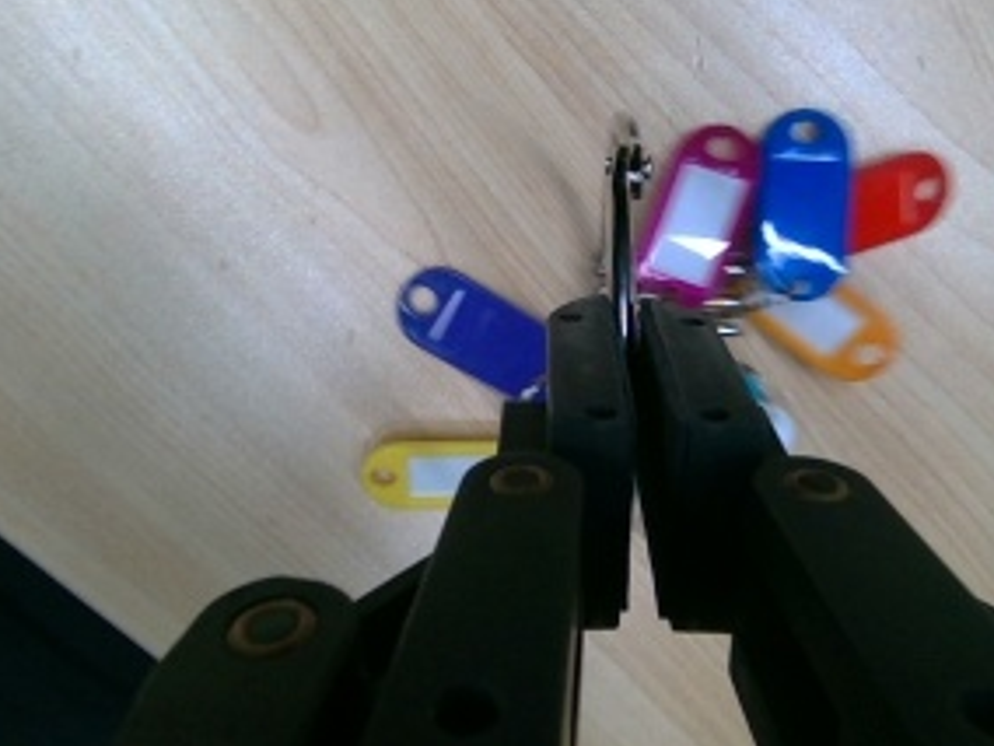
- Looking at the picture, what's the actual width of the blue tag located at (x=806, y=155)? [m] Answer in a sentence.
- A gripper closing on the blue tag located at (x=806, y=155) needs an opening of about 0.021 m.
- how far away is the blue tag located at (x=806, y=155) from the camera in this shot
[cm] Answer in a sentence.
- The depth of the blue tag located at (x=806, y=155) is 18.4 cm.
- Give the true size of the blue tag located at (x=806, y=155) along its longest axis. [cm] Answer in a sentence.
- The longest side of the blue tag located at (x=806, y=155) is approximately 4.7 cm.
